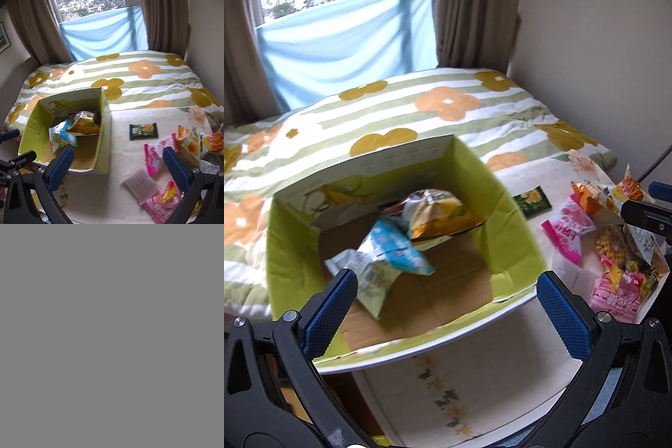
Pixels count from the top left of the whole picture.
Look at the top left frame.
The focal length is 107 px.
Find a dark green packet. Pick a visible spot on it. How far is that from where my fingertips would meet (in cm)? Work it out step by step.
Where the fingertips would meet: pixel (118, 146), depth: about 12.9 cm
Dark green packet: pixel (143, 131), depth: about 34.3 cm
Forward = object depth - fingertip depth = 34.3 - 12.9 = 21.4 cm
Right of the fingertips: about 8.3 cm
Down from the fingertips: about 1.1 cm
Total distance = sqrt(forward^2 + right^2 + down^2) = sqrt(21.4^2 + 8.3^2 + 1.1^2) = 23.0 cm
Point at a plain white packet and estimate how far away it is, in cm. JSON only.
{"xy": [140, 185], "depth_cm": 23.1}
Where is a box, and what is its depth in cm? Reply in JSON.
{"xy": [103, 138], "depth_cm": 25.3}
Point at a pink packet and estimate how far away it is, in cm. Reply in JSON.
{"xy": [155, 156], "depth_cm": 27.4}
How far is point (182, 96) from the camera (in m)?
0.56
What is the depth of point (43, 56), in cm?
103.9
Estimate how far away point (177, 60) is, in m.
0.84
